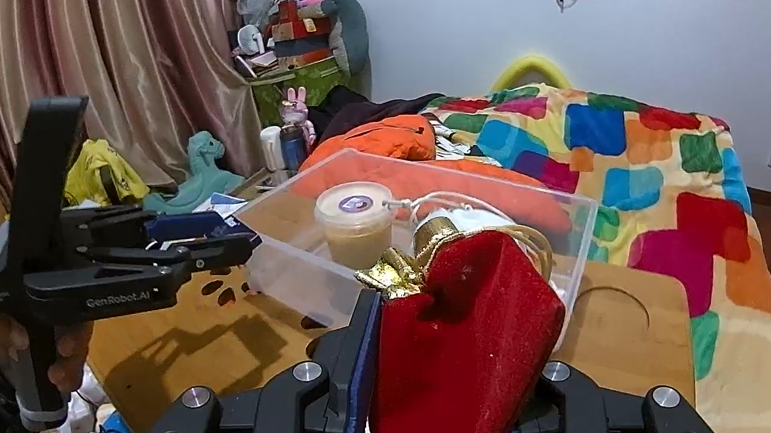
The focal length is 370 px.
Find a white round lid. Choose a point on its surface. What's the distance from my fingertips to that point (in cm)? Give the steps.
Where the fingertips would meet: at (428, 312), depth ≈ 12.9 cm
White round lid: at (353, 204), depth ≈ 30.3 cm
Forward = object depth - fingertip depth = 30.3 - 12.9 = 17.4 cm
Right of the fingertips ≈ -5.9 cm
Down from the fingertips ≈ -4.1 cm
Distance = √(forward² + right² + down²) = √(17.4² + (-5.9)² + (-4.1)²) = 18.8 cm
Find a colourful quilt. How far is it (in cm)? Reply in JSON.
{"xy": [662, 172], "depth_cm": 61.3}
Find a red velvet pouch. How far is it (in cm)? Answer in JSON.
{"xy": [464, 349], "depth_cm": 9.1}
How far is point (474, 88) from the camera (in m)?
1.79
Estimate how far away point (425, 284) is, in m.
0.12
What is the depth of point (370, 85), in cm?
202.9
